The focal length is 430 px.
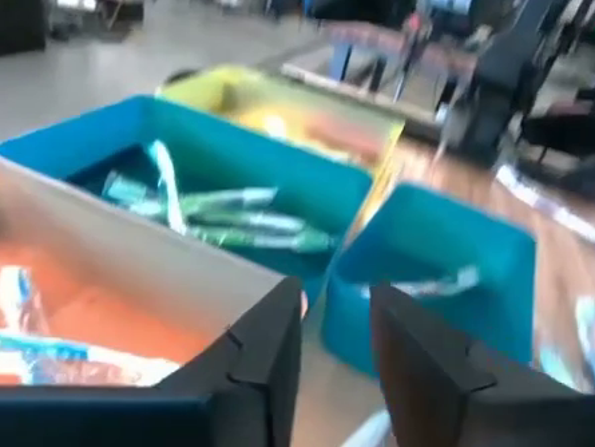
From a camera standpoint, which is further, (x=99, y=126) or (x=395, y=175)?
(x=395, y=175)

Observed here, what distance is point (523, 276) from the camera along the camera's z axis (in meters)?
0.343

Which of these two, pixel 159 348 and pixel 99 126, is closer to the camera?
pixel 159 348

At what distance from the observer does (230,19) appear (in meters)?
5.299

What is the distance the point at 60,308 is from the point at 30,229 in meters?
0.068

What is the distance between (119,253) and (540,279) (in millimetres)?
398

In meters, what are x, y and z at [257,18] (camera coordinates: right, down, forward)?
(-0.496, -2.523, 5.352)

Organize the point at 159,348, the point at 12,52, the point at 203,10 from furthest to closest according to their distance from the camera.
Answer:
1. the point at 203,10
2. the point at 12,52
3. the point at 159,348

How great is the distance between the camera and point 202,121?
438mm

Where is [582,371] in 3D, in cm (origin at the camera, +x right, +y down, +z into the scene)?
(22.5, 11.7, 33.7)

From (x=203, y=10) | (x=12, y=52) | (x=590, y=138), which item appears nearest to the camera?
(x=590, y=138)

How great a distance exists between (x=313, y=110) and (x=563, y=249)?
36.2cm

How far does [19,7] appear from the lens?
2.958 metres

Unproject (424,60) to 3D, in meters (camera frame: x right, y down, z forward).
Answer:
(0.457, -0.585, 1.566)

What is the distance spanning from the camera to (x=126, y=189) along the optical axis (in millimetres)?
383

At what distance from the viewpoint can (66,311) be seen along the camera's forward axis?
11.05 inches

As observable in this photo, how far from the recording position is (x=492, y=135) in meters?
0.656

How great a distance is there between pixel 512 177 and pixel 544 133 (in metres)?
1.543

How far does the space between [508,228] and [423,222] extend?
7.3cm

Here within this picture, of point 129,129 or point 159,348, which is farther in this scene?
point 129,129

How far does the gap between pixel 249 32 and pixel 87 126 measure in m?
5.131

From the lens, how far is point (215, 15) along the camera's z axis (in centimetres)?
523.7

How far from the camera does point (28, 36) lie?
10.144 ft
